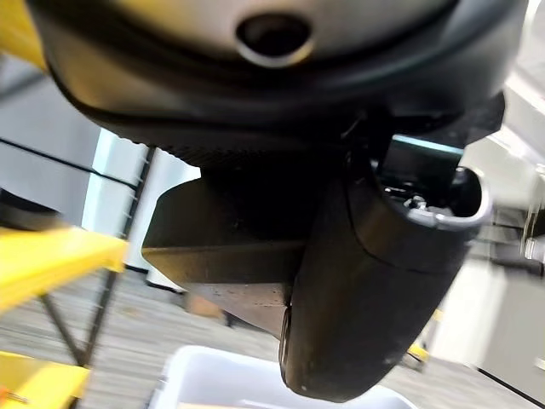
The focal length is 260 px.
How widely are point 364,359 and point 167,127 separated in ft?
0.287

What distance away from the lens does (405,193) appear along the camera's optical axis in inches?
2.60

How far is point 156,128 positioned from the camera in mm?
62

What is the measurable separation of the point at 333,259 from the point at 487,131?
49 millimetres

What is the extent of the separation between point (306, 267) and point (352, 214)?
25 millimetres

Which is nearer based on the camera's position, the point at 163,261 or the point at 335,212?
the point at 335,212

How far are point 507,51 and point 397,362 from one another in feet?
0.283

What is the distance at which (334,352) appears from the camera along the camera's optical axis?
82 mm

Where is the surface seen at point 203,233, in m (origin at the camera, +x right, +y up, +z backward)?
(-0.028, -0.006, -0.091)

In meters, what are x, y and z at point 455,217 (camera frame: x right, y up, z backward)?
(0.037, 0.000, -0.057)

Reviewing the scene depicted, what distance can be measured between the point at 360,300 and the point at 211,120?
57 millimetres

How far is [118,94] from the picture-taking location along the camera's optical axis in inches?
2.14

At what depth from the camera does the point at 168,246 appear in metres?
0.099

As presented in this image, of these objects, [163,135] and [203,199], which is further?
[203,199]

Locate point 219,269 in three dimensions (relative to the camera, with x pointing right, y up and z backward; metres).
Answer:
(-0.023, -0.019, -0.092)

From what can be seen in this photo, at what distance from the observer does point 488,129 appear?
6.2cm

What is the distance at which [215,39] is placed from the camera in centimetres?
4.7

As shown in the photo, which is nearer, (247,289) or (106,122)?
(106,122)

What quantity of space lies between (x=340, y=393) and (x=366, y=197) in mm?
79

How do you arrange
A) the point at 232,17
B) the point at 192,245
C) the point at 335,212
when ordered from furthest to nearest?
1. the point at 192,245
2. the point at 335,212
3. the point at 232,17

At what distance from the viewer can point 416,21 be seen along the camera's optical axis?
0.045 m

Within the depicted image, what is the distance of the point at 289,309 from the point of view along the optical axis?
0.320ft

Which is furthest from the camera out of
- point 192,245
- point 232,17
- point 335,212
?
point 192,245
